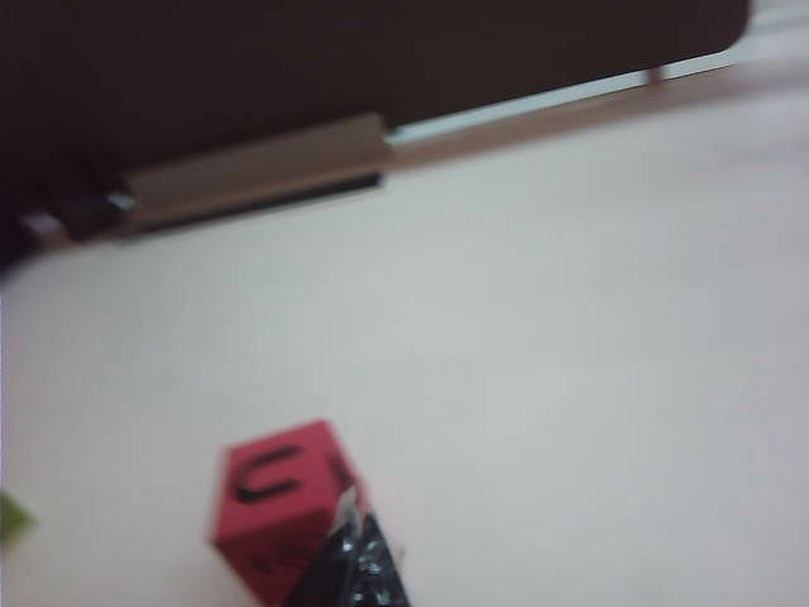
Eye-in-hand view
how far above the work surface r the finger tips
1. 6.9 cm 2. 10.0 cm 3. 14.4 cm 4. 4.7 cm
3
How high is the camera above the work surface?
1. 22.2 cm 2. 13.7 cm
1
